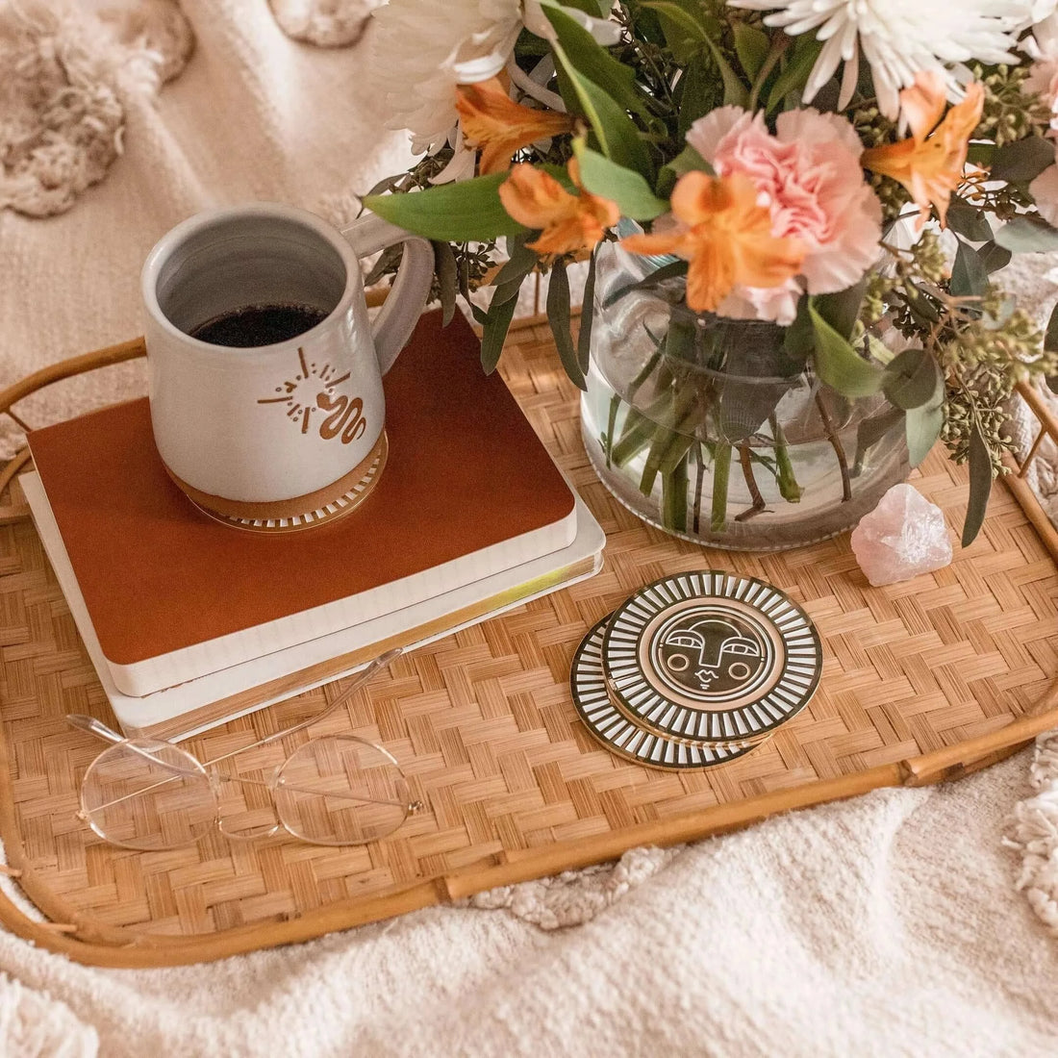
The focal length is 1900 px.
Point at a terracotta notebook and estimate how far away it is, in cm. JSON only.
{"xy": [321, 570], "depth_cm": 72.2}
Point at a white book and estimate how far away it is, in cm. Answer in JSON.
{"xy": [319, 651], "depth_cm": 72.8}
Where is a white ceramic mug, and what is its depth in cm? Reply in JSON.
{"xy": [285, 388], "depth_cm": 67.1}
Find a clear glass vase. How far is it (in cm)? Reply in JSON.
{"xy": [723, 421], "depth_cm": 70.3}
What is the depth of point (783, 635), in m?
0.752
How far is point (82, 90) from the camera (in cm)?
98.2
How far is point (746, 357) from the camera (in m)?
0.689
